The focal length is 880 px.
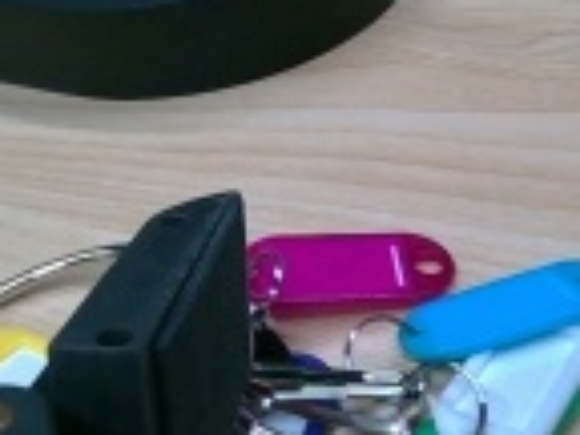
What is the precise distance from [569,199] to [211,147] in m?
0.10

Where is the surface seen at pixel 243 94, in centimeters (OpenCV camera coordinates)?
(-1.2, -3.5, 25.7)

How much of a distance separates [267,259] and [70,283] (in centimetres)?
5.1

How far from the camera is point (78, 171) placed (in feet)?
0.80

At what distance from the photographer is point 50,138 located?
257 mm

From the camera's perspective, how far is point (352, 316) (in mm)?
187

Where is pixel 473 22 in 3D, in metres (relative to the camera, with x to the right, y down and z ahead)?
(0.057, -0.060, 0.267)

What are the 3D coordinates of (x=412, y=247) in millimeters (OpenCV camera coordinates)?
(28, 7, 192)

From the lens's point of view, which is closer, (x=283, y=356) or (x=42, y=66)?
(x=283, y=356)

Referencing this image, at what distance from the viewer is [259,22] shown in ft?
0.82

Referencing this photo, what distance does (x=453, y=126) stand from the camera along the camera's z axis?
0.23m

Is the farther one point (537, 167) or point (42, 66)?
point (42, 66)

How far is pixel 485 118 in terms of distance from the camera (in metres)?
0.23

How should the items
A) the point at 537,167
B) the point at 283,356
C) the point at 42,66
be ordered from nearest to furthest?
1. the point at 283,356
2. the point at 537,167
3. the point at 42,66

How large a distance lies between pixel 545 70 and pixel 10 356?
0.514 ft

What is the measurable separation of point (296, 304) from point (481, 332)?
0.129 ft

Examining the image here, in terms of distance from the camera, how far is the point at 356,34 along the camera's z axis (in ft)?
0.89

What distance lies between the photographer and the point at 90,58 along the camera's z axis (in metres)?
0.26

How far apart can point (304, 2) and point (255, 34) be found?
0.65 inches

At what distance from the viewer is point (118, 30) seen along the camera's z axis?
0.816 feet

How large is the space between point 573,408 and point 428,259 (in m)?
0.05

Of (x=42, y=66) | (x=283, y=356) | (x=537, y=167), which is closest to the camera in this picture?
(x=283, y=356)
